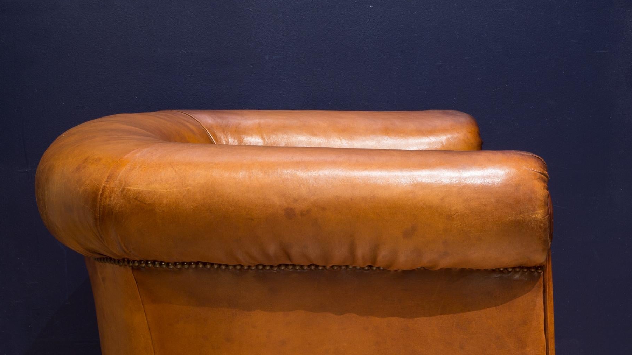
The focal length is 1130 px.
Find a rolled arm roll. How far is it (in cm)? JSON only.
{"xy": [295, 204], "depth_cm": 162.5}
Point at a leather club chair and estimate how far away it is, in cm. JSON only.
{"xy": [312, 311], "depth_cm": 173.6}
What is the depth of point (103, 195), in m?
1.63
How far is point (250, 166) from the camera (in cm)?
163.7
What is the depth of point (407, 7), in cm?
241.6
